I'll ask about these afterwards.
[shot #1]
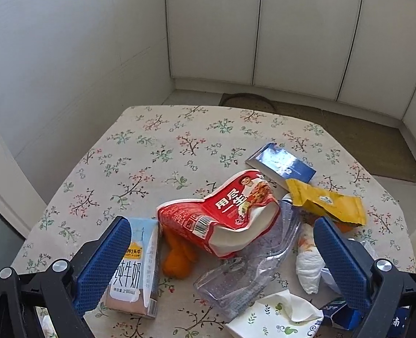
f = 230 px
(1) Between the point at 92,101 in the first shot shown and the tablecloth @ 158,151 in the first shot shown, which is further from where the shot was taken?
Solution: The point at 92,101 in the first shot shown.
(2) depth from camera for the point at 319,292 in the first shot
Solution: About 225 mm.
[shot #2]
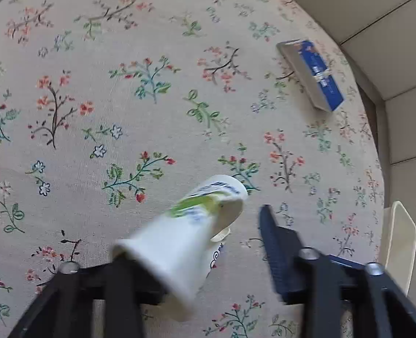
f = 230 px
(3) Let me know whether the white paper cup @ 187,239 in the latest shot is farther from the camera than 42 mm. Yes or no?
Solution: Yes.
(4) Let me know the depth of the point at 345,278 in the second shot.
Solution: About 66 mm.
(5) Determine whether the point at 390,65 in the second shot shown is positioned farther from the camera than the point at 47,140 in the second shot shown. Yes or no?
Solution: Yes.
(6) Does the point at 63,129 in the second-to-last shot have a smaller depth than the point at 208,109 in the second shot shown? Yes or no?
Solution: No.
